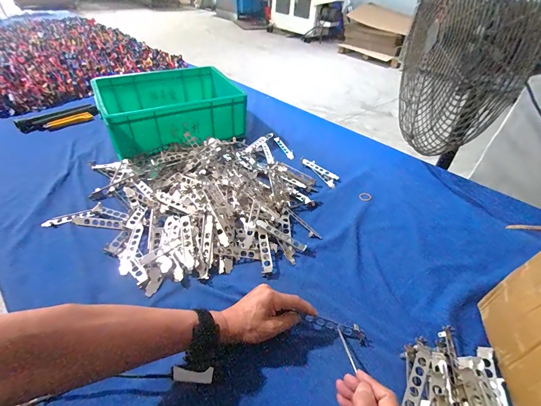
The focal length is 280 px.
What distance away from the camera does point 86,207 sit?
2.134ft

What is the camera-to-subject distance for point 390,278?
0.539 metres

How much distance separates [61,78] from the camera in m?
1.181

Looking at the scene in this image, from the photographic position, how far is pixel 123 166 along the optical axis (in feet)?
2.483

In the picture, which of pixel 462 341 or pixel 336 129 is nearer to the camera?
pixel 462 341

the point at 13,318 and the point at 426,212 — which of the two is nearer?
the point at 13,318

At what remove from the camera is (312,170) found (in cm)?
80.8

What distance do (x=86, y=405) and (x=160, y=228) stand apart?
1.012ft

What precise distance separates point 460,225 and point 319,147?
445mm

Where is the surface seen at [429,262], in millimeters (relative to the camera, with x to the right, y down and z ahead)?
(328, 124, 576)

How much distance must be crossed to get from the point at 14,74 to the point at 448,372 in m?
1.691

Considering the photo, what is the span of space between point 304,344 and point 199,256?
0.812ft

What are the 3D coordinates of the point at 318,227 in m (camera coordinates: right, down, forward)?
(0.109, 0.055, 0.640)

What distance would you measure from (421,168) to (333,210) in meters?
0.379

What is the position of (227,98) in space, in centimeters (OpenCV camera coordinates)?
(-13.1, -32.0, 85.2)

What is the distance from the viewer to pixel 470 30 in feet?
2.053

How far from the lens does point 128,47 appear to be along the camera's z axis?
1631 mm

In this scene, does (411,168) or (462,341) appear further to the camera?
(411,168)

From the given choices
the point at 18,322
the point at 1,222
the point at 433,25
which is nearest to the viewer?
the point at 18,322

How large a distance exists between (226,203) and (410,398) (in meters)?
0.468

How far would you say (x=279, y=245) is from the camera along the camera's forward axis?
0.587m

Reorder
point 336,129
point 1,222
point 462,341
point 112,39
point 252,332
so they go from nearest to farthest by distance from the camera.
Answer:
point 252,332 < point 462,341 < point 1,222 < point 336,129 < point 112,39

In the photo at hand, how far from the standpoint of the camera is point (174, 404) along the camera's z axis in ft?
1.252
